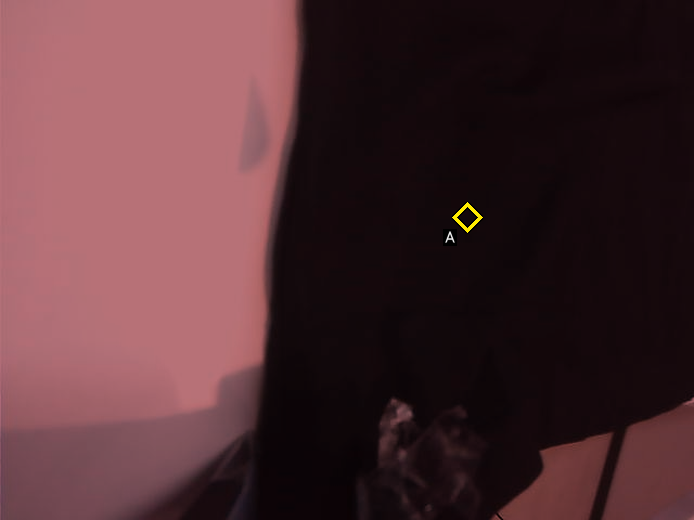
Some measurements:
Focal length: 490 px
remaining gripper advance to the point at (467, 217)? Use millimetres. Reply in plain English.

73 millimetres ahead.

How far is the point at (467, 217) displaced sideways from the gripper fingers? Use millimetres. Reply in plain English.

It comes to 42 millimetres right.

